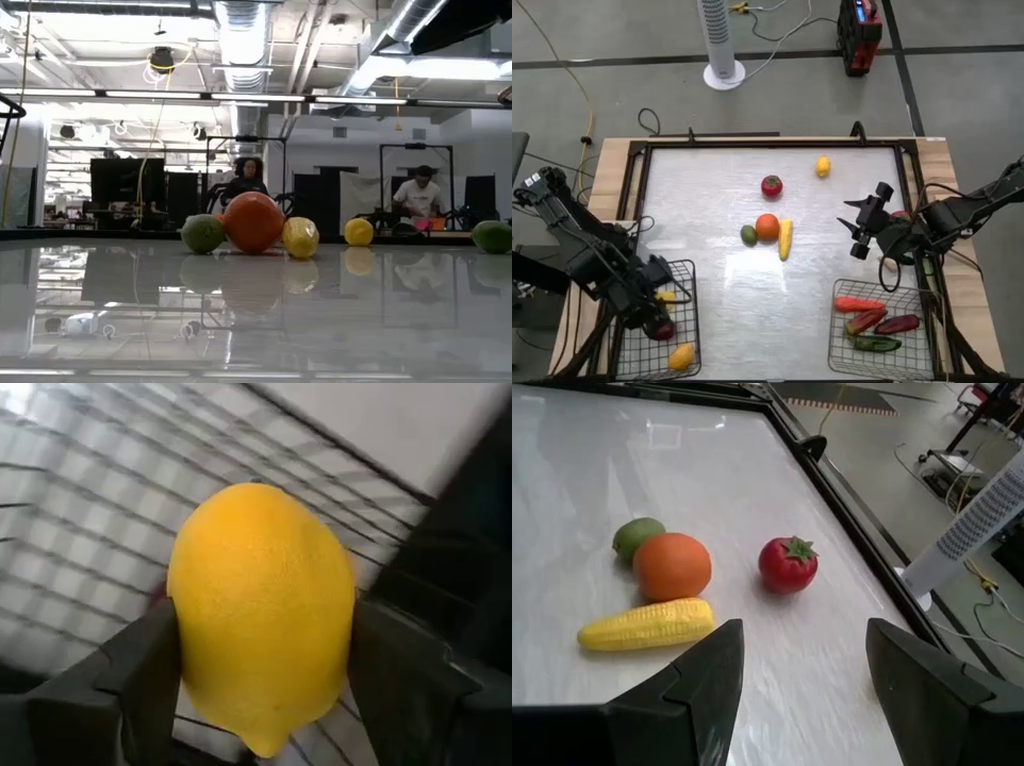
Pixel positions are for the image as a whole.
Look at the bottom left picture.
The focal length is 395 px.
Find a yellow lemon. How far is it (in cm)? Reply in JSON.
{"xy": [259, 608], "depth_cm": 8.3}
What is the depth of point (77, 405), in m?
0.25
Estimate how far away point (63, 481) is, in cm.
26.1
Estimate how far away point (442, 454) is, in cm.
33.0
